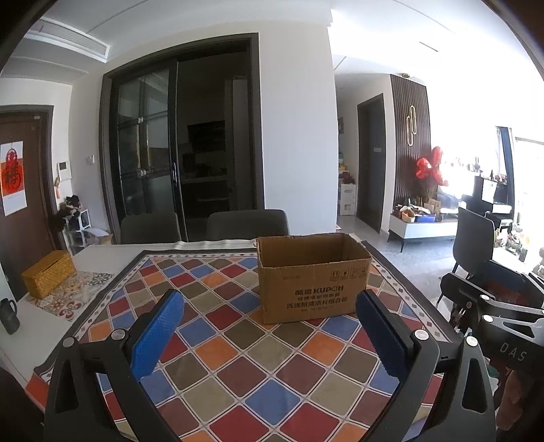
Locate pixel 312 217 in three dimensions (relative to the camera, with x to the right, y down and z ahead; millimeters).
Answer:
(356, -114, 1687)

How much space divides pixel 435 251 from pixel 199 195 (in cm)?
377.8

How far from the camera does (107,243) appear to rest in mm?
1571

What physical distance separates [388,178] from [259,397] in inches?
115.75

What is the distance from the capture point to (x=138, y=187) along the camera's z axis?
5.445 ft

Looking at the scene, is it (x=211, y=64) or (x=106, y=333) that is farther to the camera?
(x=211, y=64)

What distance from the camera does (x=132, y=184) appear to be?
1.64m

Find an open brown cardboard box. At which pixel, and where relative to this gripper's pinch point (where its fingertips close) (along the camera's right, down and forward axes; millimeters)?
(313,279), offset (84, 57, 257)

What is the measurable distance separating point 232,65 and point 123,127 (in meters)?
1.17

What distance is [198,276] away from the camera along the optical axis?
62.7 centimetres

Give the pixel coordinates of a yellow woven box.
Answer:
(48, 272)

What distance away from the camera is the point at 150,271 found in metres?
0.65

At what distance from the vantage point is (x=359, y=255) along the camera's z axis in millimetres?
445

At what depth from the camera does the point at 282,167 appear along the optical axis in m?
1.53

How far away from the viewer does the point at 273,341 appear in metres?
0.38

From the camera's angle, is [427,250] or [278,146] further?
[427,250]

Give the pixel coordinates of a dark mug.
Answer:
[9, 315]

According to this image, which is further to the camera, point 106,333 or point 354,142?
point 354,142

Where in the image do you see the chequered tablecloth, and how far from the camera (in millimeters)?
[238,367], 320 millimeters

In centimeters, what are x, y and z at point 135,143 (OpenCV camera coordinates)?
(-122.5, -80.4, 151.0)

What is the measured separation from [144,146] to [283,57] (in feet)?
4.61
